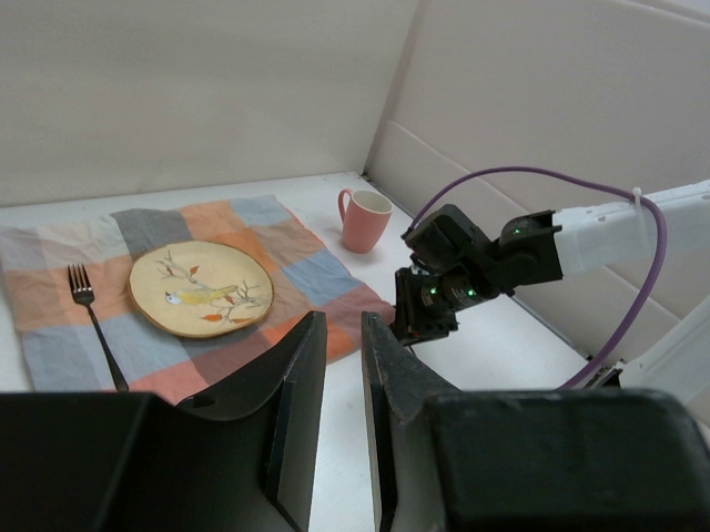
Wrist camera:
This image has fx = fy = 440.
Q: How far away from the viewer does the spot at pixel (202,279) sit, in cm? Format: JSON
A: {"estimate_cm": 64.1}
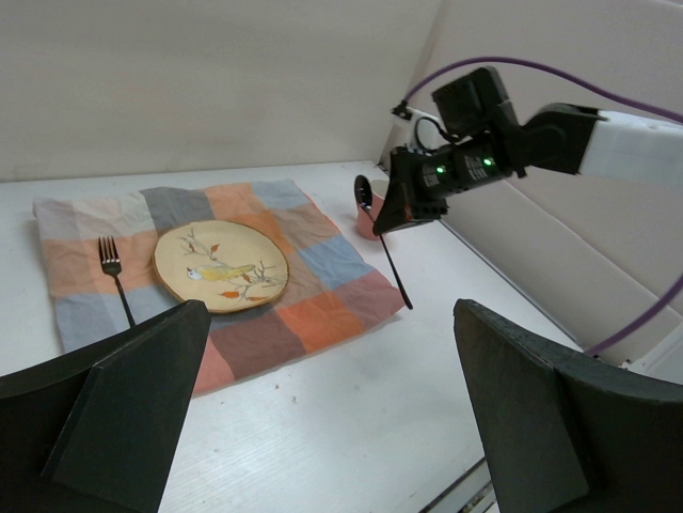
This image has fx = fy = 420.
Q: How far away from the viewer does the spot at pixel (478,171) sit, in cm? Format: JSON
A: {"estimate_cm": 45.8}
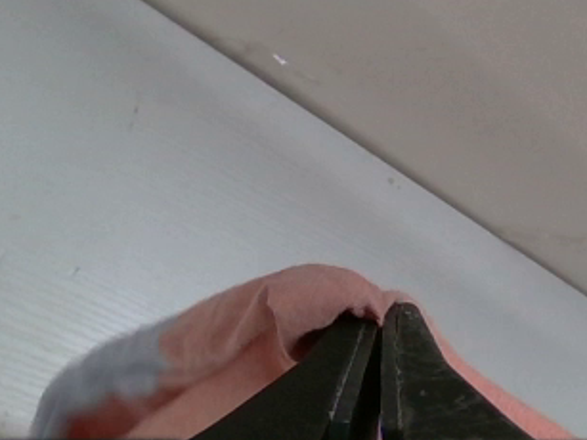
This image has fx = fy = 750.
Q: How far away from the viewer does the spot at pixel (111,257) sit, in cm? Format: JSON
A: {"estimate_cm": 41.8}
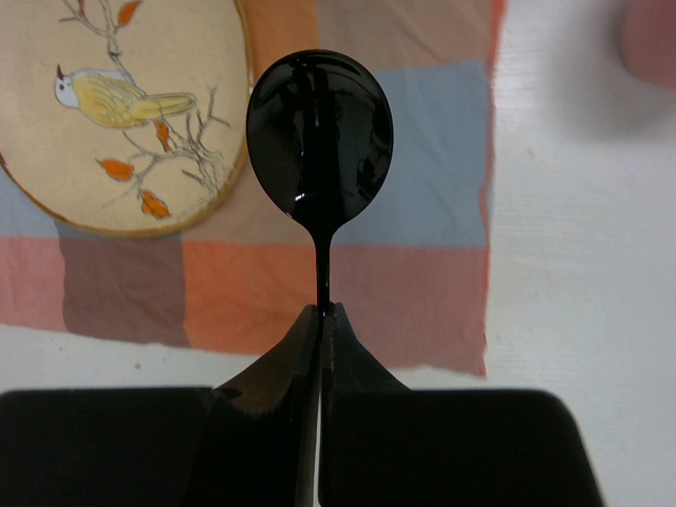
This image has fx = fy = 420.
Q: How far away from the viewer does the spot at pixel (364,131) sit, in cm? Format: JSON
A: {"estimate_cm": 11.9}
